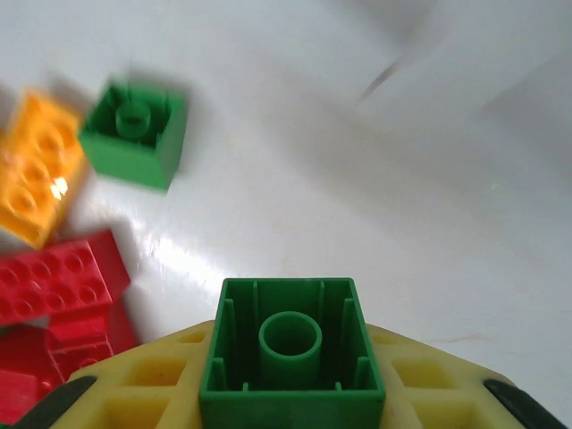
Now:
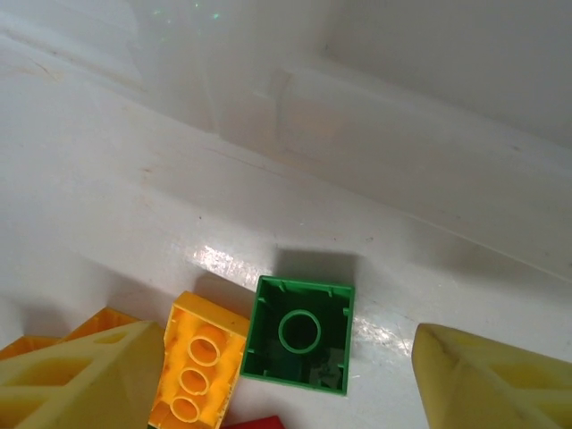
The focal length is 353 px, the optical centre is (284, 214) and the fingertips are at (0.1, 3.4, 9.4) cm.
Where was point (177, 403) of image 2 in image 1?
[15, 197]
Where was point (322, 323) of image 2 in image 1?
[152, 117]
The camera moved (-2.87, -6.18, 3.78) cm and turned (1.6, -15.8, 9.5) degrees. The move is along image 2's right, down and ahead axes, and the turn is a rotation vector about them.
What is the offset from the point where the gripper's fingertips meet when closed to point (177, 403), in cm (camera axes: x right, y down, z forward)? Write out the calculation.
In image 1: (15, 197)
Lens distortion: small
Corrected for the turn = (15, 197) rotated by (-1.6, 15.8, -9.5) degrees = (146, 239)
Shift in y = 239 − 403 = -164 px
Pixels from centre = 239 − 214 = 25 px
Depth = (focal length × move down − pixels from centre × move ahead) ÷ shift = (353 × (-6.18) − 25 × 3.78) ÷ (-164) = (-2181.54 − 94.5) ÷ (-164) = -2276.04 ÷ (-164) = 13.9 cm
Right of the camera = (x − centre x) × depth ÷ focal length = (177 − 284) × 13.9 ÷ 353 = -4.2 cm
Down from the camera = (y − centre y) × depth ÷ focal length = (403 − 214) × 13.9 ÷ 353 = 7.4 cm
Offset = (right, down, depth) − fingertips = (-4.2, 7.4, 13.9) − (0.1, 3.4, 9.4) = (-4.3, 4.0, 4.5) cm
If I closed now, would that point be between the fingertips? no
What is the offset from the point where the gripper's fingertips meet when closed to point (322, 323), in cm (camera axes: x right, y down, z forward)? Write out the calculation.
In image 1: (152, 117)
Lens distortion: small
Corrected for the turn = (152, 117) rotated by (-1.6, 15.8, -9.5) degrees = (243, 147)
Shift in y = 147 − 323 = -176 px
Pixels from centre = 147 − 214 = -67 px
Depth = (focal length × move down − pixels from centre × move ahead) ÷ shift = (353 × (-6.18) − (-67) × 3.78) ÷ (-176) = (-2181.54 − (-253.26)) ÷ (-176) = -1928.28 ÷ (-176) = 11.0 cm
Right of the camera = (x − centre x) × depth ÷ focal length = (322 − 284) × 11.0 ÷ 353 = 1.2 cm
Down from the camera = (y − centre y) × depth ÷ focal length = (323 − 214) × 11.0 ÷ 353 = 3.4 cm
Offset = (right, down, depth) − fingertips = (1.2, 3.4, 11.0) − (0.1, 3.4, 9.4) = (1.1, 0.0, 1.6) cm
If I closed now, would that point be between the fingertips? maybe
